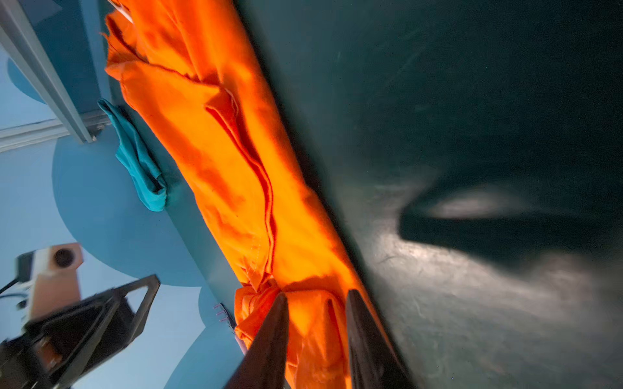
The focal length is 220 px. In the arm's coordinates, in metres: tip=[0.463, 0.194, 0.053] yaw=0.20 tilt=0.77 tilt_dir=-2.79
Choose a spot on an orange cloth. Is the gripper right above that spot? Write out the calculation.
Orange cloth: pixel (182, 62)
Spot straight below the gripper: (351, 260)
Gap right in the image: about -0.134 m
Gap up in the image: about 0.078 m
Image right, in the arm's axes = (cos(yaw), sin(yaw)) = (cos(0.20), sin(0.20)) = (0.980, 0.199)
Image up, in the arm's axes = (-sin(yaw), cos(yaw)) = (-0.199, 0.980)
Move = gap right * image right + gap up * image up = -0.134 * (0.980, 0.199) + 0.078 * (-0.199, 0.980) = (-0.147, 0.050) m
New position = tip + move = (0.463, 0.194) + (-0.147, 0.050) = (0.316, 0.244) m
Distance to move = sqrt((-0.147)^2 + 0.050^2) = 0.155 m
Lined up (within 0.02 m)? 0.155 >= 0.02, so no
